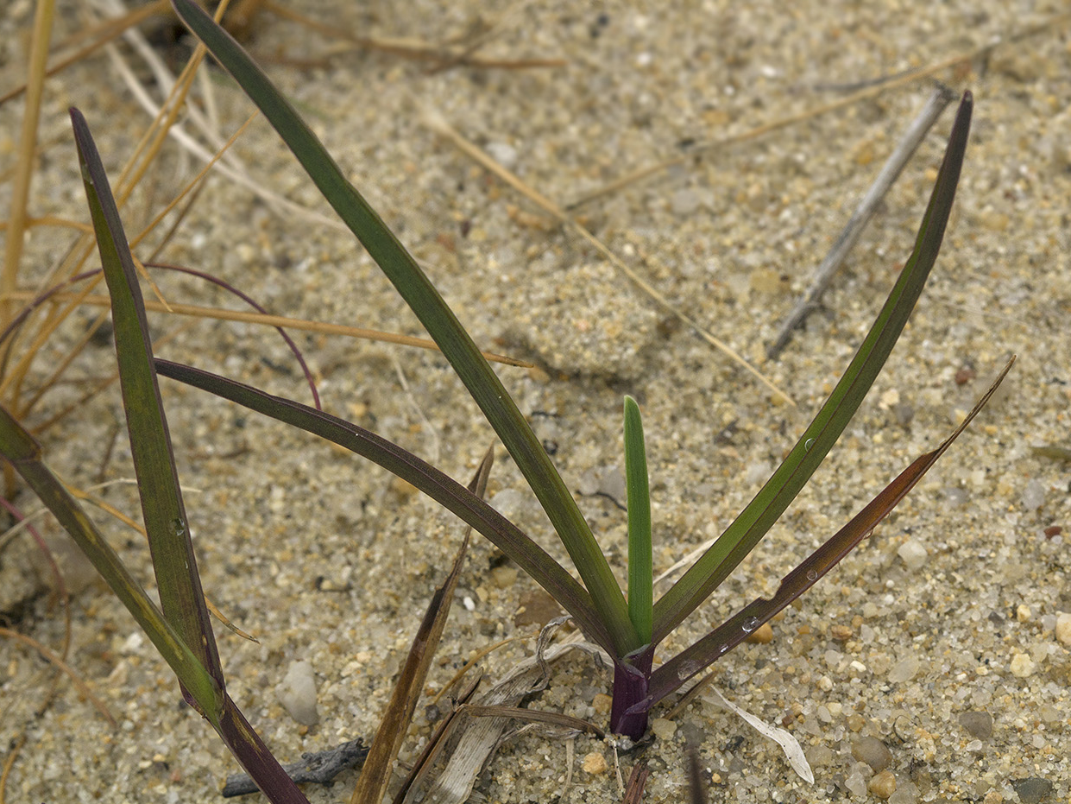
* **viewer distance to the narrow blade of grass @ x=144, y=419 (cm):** 9.5
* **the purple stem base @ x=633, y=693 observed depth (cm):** 11.5
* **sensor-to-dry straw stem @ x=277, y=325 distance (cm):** 12.4
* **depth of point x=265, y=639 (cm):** 13.7
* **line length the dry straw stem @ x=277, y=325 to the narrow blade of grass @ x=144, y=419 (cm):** 3.1
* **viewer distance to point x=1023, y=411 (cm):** 14.3
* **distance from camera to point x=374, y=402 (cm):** 15.5
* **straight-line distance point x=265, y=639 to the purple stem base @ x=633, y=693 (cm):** 4.3
